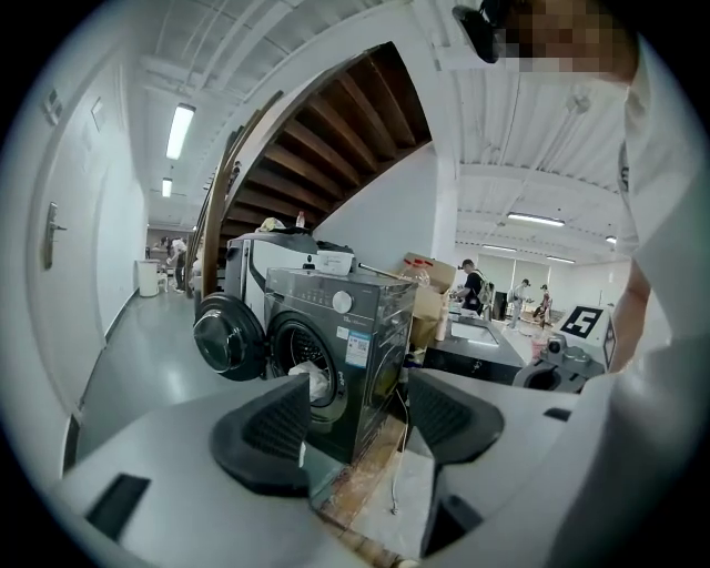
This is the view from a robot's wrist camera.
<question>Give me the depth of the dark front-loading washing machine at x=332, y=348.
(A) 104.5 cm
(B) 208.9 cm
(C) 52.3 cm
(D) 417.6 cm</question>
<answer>(C) 52.3 cm</answer>
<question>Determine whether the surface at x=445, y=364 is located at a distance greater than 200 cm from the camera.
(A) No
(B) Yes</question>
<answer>(A) No</answer>
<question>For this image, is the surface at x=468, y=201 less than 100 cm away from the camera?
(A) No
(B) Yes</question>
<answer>(A) No</answer>
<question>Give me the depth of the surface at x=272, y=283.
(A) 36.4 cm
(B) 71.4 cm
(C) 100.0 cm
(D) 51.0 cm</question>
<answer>(B) 71.4 cm</answer>
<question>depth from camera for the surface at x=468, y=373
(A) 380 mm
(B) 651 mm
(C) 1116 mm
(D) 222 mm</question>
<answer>(B) 651 mm</answer>
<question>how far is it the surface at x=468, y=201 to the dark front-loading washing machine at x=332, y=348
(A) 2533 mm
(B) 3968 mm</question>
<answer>(B) 3968 mm</answer>
